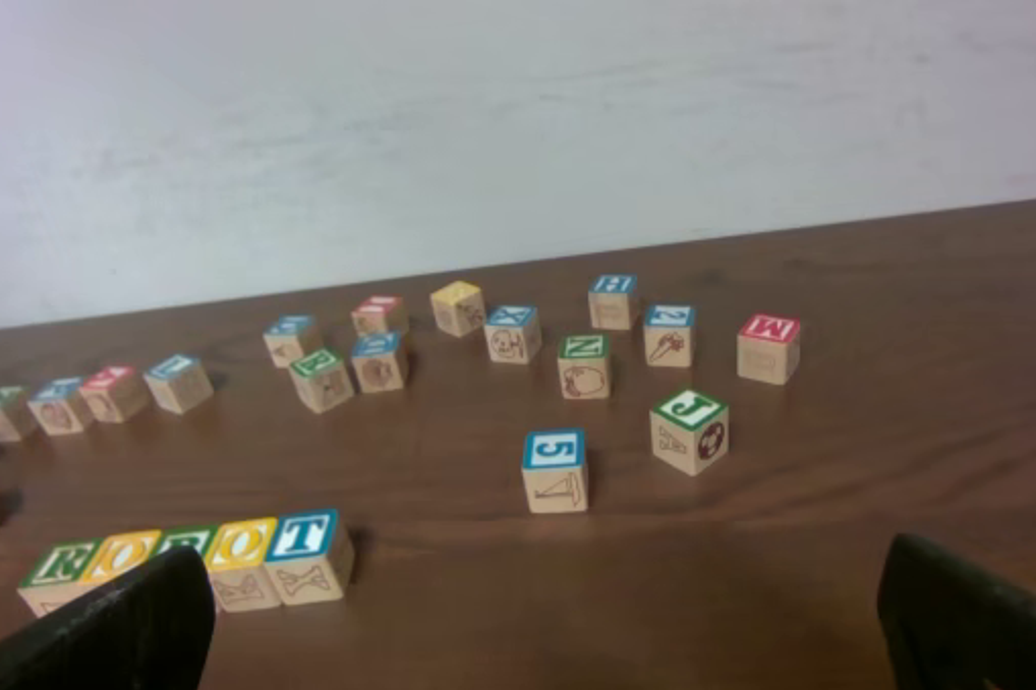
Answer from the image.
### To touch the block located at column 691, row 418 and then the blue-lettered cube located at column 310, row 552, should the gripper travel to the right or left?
left

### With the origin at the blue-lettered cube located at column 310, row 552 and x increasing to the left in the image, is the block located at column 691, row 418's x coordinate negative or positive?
negative

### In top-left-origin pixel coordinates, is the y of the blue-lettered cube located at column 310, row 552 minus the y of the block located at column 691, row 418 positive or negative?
positive

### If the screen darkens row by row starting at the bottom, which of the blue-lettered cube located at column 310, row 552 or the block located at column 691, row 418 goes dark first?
the blue-lettered cube

